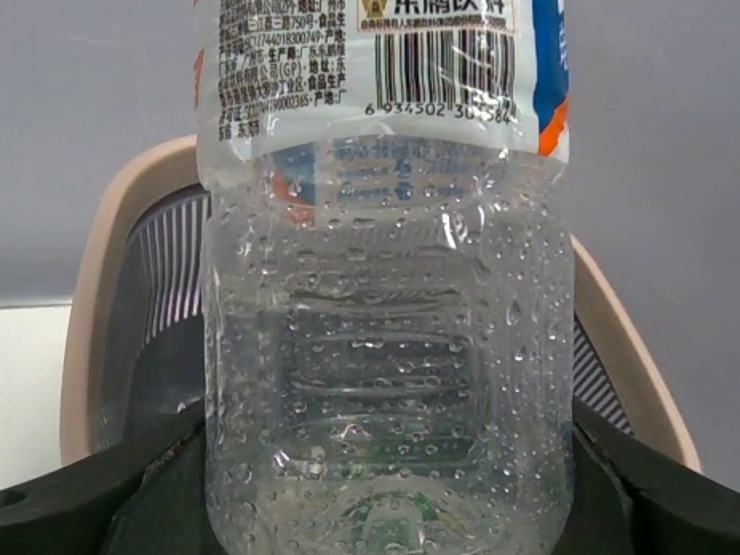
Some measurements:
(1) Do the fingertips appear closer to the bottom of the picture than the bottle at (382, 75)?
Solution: Yes.
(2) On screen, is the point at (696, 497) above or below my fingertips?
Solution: The point at (696, 497) appears below the fingertips in the picture.
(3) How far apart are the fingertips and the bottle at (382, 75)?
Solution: The fingertips are 77 mm from the bottle at (382, 75).
